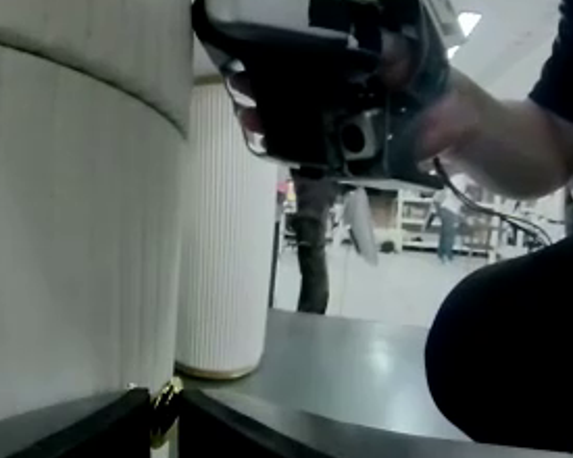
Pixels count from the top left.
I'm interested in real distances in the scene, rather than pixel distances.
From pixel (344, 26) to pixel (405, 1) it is 44 mm.
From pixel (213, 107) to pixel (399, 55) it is 600 mm.
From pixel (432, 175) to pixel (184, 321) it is 663 mm.
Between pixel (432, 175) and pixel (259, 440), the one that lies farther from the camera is pixel (432, 175).
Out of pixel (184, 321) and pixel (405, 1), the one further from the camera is pixel (184, 321).
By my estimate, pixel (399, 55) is 186 mm from the camera.
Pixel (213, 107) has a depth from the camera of 708 mm.
